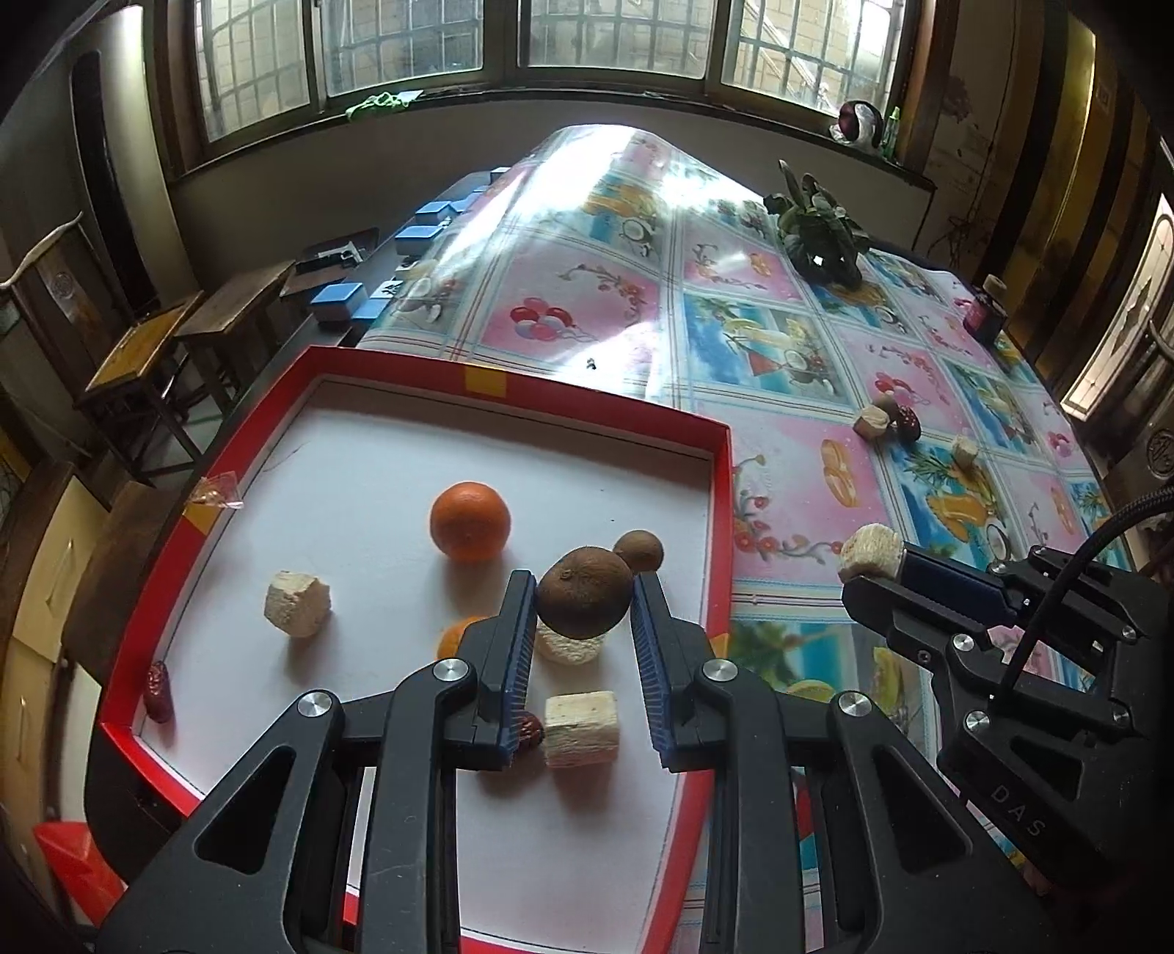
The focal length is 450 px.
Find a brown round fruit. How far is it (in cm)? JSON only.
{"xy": [585, 594], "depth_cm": 11.2}
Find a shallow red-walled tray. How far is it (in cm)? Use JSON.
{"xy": [572, 859], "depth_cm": 12.7}
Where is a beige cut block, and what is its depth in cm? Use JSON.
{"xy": [585, 720], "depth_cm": 14.0}
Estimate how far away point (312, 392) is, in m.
0.253
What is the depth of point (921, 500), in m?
0.246
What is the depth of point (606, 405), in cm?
23.8
